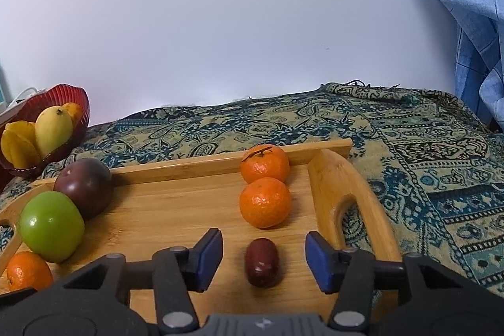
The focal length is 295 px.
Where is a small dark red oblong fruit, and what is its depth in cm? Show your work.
Pixel: (261, 261)
Edge pixels: (244, 264), (280, 261)
Size in the image = √((280 − 244)² + (264 − 261)²) = 36 px
Physical size ≈ 2.1 cm
Depth = focal length × physical size ÷ size in the image = 295 × 2.1 ÷ 36 = 17.2 cm
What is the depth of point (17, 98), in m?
0.54
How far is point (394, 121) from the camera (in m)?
0.35
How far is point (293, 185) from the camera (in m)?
0.24
